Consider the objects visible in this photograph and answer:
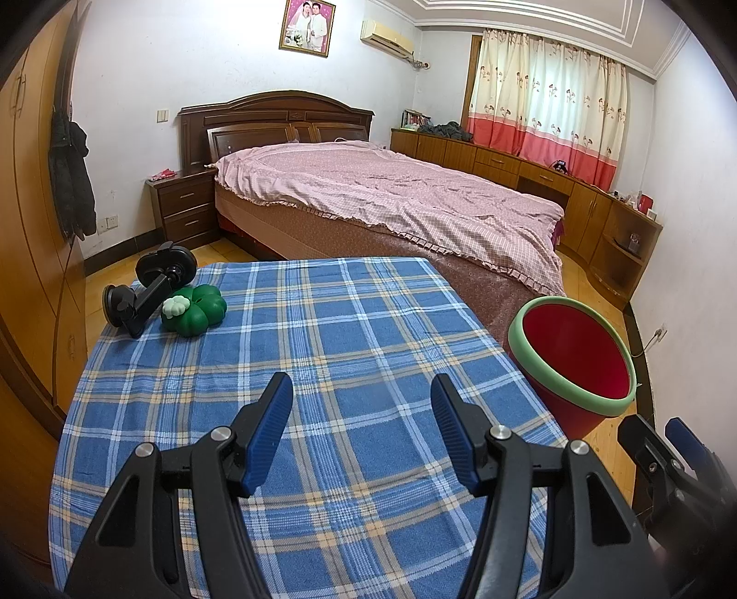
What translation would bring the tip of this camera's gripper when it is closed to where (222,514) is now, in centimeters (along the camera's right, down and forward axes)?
(-3.1, 1.1, -8.7)

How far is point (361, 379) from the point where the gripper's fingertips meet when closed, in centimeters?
16.9

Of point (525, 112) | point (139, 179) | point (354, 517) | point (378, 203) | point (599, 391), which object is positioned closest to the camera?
point (354, 517)

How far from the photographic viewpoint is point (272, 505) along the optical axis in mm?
175

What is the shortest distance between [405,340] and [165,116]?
2.161 meters

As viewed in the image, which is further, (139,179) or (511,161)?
(511,161)

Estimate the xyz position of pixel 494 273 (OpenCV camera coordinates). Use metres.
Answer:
(0.376, -0.090, 0.756)

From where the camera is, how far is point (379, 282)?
1.495 feet

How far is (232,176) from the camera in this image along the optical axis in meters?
1.464

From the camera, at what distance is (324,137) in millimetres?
2324

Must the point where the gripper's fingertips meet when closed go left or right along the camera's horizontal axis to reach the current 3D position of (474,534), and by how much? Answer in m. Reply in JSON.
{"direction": "right", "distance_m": 0.089}

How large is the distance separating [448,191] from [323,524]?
1.483m

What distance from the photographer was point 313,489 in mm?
192

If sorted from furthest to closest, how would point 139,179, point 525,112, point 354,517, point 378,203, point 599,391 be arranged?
1. point 525,112
2. point 139,179
3. point 378,203
4. point 599,391
5. point 354,517

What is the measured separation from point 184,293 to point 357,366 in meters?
0.257

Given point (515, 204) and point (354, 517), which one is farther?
point (515, 204)

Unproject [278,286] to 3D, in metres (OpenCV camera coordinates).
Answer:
(-0.133, -0.029, 0.421)

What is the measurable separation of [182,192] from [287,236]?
89.0 cm

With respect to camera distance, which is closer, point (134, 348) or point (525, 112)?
point (134, 348)

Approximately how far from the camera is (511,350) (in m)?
0.352

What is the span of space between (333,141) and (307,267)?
2.459 meters

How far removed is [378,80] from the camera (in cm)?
254.8

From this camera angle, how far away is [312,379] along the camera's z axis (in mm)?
286

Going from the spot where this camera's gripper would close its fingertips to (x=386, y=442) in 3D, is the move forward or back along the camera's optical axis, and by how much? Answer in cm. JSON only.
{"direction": "forward", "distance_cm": 10.4}

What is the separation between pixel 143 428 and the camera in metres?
0.198

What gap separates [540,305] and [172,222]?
75.44 inches

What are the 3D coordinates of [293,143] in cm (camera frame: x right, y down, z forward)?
(-59.4, -135.0, 203.6)
